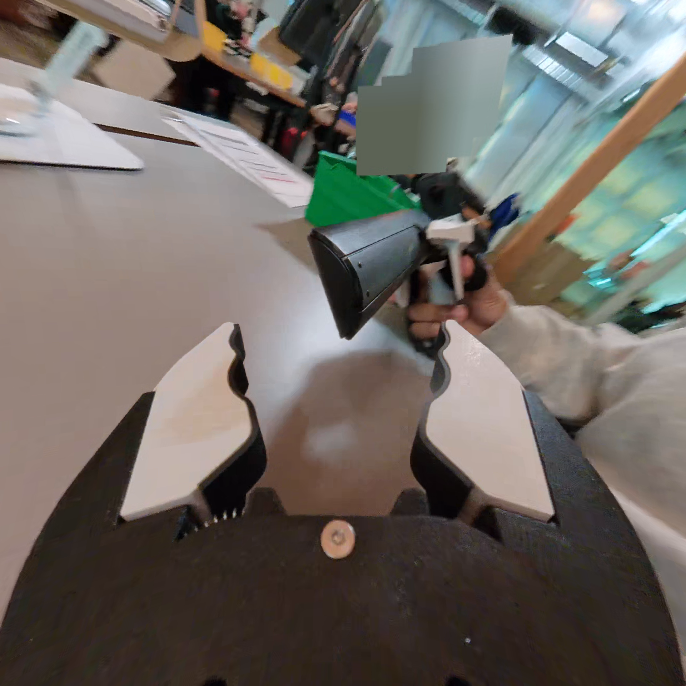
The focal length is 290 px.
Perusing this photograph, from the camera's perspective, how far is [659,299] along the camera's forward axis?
11.781 feet

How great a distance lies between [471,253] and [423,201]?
0.112m

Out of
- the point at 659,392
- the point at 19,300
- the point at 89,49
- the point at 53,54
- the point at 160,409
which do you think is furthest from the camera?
the point at 53,54

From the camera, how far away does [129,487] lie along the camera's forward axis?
0.203 feet

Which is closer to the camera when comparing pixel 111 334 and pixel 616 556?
pixel 616 556

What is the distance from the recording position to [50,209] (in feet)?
0.770

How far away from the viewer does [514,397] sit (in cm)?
8.4

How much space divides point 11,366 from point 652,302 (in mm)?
5441

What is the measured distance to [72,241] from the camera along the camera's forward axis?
22.2 centimetres

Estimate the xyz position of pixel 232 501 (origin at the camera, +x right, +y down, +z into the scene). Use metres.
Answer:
(-0.027, 0.038, 0.070)

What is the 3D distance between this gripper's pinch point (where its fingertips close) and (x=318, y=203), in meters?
0.398

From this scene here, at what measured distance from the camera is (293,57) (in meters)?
2.125

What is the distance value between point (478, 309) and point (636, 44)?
559.8 centimetres

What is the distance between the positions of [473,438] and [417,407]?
0.720ft

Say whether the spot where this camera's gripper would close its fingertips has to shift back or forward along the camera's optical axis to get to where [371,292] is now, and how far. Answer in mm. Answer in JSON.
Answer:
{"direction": "back", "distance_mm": 35}

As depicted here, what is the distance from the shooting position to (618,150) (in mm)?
2055

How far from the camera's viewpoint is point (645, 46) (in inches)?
129.16

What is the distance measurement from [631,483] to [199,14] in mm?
601

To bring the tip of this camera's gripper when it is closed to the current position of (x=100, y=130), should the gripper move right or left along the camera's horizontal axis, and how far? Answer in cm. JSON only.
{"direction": "left", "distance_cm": 31.4}

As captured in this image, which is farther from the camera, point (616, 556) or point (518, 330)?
point (518, 330)

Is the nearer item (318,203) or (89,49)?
(89,49)

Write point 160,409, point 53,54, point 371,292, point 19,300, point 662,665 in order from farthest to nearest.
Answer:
point 53,54 → point 19,300 → point 371,292 → point 160,409 → point 662,665

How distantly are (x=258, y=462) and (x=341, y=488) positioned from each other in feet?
0.417

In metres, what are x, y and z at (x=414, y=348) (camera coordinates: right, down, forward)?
(0.091, 0.007, 0.365)

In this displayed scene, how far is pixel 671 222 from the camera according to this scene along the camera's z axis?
14.545ft

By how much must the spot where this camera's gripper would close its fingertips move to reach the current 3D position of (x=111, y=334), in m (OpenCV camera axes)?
(-0.147, 0.004, 0.040)

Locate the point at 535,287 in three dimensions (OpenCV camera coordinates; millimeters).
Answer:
(2616, -755, 3913)
